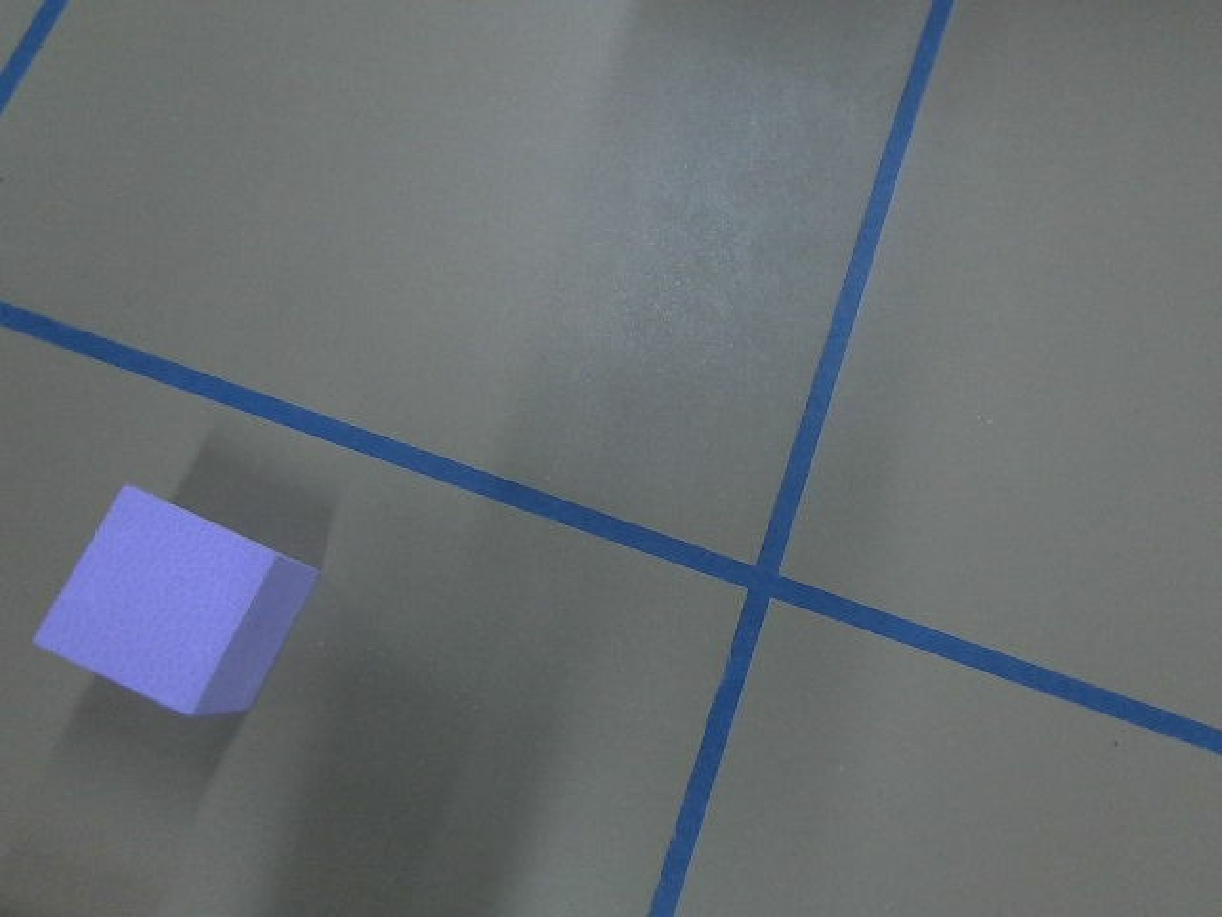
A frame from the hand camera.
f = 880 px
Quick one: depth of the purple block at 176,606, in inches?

12.1 in

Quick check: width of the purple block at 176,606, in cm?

7.9 cm

